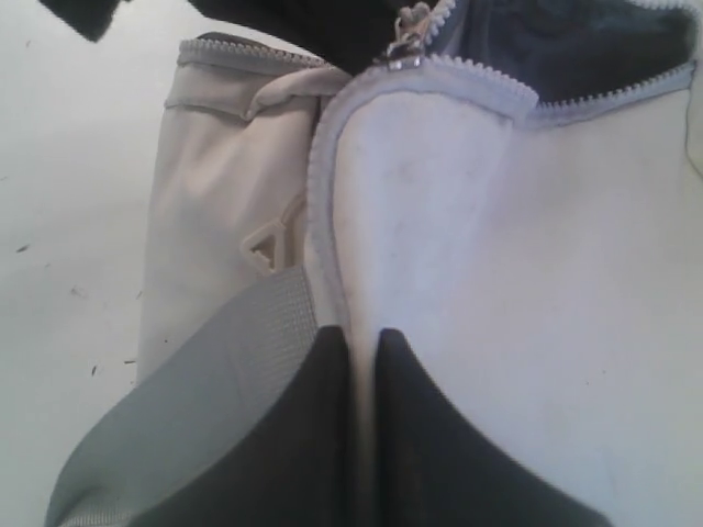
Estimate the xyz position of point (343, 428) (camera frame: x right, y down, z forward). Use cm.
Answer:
(-0.1, 2.9, 8.4)

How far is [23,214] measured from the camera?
0.279 meters

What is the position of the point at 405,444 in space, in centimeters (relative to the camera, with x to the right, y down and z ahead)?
(0.8, 2.8, 7.5)

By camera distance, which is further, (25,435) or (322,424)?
(25,435)

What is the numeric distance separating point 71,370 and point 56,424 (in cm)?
2.4

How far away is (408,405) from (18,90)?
0.318 m

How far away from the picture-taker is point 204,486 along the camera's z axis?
0.211 feet

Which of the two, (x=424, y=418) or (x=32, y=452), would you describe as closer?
(x=424, y=418)

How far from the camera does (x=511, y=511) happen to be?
0.190 feet

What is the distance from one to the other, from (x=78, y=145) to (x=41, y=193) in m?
0.034

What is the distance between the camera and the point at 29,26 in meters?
0.329

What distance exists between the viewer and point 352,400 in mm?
96

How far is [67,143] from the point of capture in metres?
0.300

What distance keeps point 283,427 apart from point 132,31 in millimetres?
331

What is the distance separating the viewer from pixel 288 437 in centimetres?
7.7

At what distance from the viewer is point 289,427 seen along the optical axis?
0.079m

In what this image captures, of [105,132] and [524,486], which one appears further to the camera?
[105,132]
